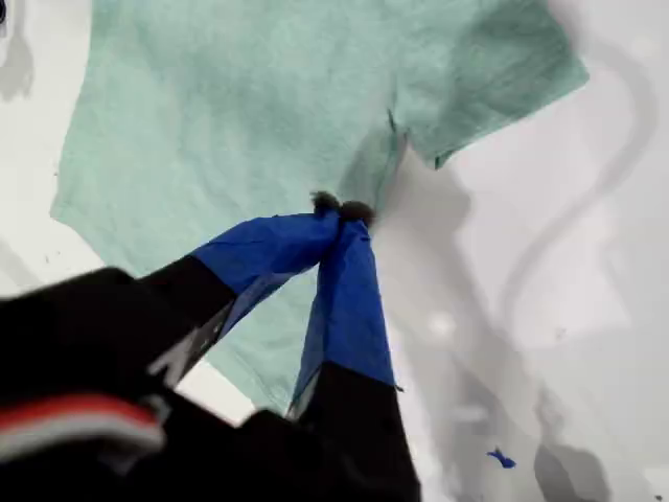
**Question:** The spot at pixel x=397, y=154: more than 370 mm from the lens or not?
**Answer:** nope

**Question:** The spot at pixel x=637, y=133: more than 510 mm from the lens or not?
**Answer:** nope

**Question:** The spot at pixel x=356, y=36: more than 100 mm from the lens or not?
**Answer:** yep

**Question:** The spot at pixel x=433, y=139: more than 100 mm from the lens or not?
**Answer:** yep

